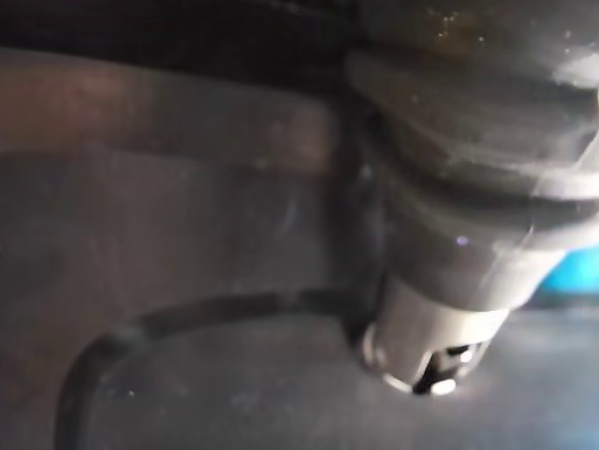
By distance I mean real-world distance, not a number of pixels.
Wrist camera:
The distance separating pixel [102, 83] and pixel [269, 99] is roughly 2.4 in.
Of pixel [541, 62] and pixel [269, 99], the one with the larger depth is pixel [269, 99].
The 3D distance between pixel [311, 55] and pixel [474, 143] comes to 3.5 in.
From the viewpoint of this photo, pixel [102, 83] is 5.3 in away.
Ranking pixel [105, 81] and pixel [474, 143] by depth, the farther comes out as pixel [105, 81].
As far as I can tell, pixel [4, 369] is 4.6 in from the camera.
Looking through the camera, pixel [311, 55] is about 5.2 in away.
